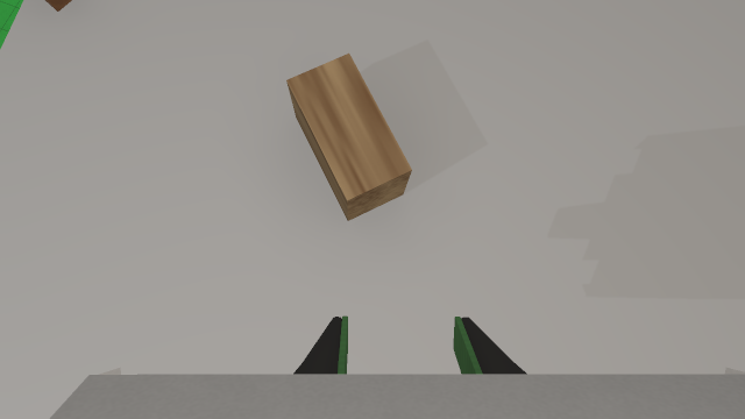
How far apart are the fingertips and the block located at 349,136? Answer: 8.4 cm
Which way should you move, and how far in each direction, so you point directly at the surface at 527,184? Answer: right: 6.2 cm / up: 1.8 cm
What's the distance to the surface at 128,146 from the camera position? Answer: 22.7 cm
